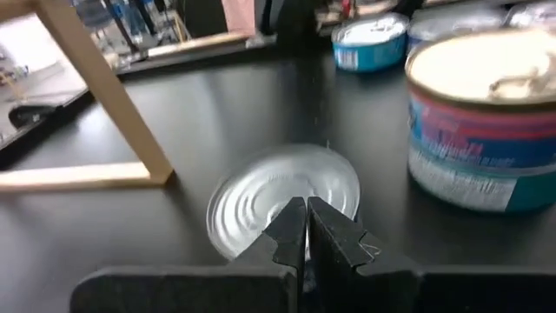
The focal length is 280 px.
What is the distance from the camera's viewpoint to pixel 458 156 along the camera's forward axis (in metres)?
0.142

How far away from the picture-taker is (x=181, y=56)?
0.533 m

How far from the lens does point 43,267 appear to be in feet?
0.671

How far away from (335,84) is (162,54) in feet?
1.318

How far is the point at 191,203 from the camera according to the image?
22.1 centimetres

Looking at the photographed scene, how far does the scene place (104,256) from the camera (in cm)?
19.9

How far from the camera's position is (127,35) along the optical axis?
12.959 feet

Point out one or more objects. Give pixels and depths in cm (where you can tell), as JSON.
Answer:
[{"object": "shelf leg", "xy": [104, 91], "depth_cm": 19.5}, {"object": "flat silver tin", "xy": [282, 202]}]

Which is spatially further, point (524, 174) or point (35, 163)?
point (35, 163)

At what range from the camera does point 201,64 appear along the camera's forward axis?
1.552ft

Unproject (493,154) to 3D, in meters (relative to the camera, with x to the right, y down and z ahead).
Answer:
(0.100, -0.002, 0.131)

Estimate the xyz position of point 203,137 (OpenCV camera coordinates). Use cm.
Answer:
(-8.0, -2.2, 29.3)

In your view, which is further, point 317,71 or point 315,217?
point 317,71

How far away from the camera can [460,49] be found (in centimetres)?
15.6

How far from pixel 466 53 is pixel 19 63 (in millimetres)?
5807

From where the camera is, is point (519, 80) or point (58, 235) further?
point (58, 235)

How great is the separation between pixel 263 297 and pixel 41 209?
0.320 metres

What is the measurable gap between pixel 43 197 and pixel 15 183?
52mm
